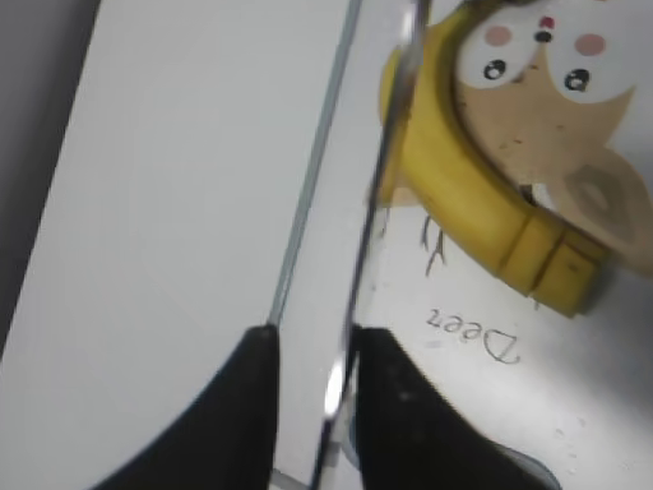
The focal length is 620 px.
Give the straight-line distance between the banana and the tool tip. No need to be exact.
176 mm
